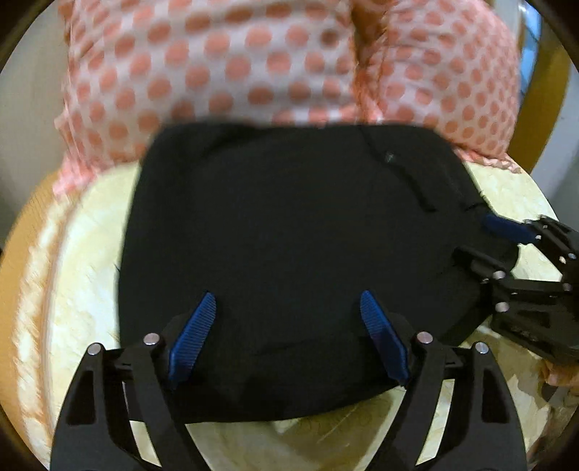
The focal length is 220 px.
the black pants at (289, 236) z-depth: 13.7 centimetres
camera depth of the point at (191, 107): 19.7 centimetres
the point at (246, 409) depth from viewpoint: 8.4 centimetres
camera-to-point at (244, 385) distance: 8.9 centimetres
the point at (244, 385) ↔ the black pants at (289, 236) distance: 8.9 centimetres
